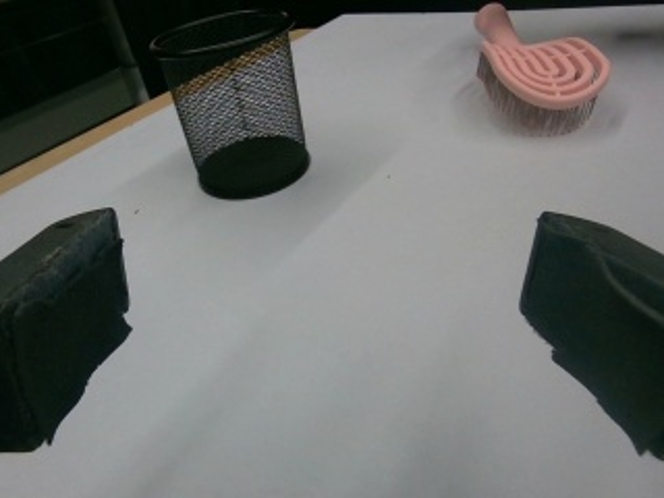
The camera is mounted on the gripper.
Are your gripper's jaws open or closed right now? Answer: Open, wide apart
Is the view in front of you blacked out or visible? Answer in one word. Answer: Visible
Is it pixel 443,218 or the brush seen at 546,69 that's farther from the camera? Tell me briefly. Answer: The brush seen at 546,69, I'd say.
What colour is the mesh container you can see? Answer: Black
